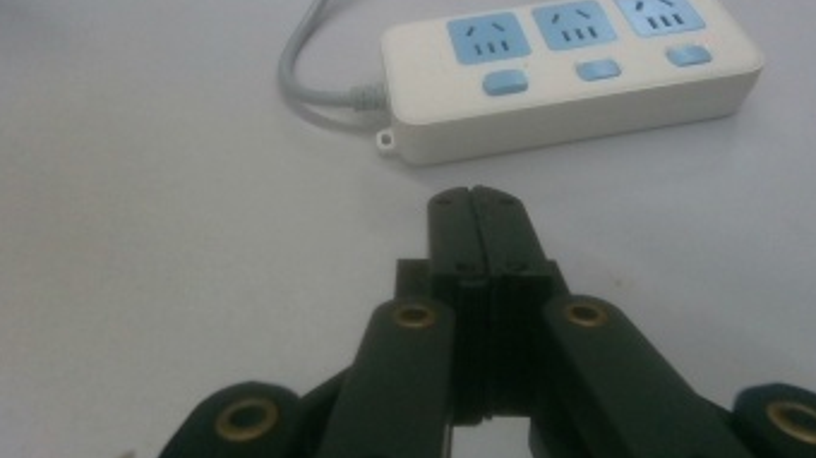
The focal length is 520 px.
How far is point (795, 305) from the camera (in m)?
0.191
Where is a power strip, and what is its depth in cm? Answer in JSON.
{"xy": [524, 77], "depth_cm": 22.5}
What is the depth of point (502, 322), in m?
0.081
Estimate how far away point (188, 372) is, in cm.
19.0
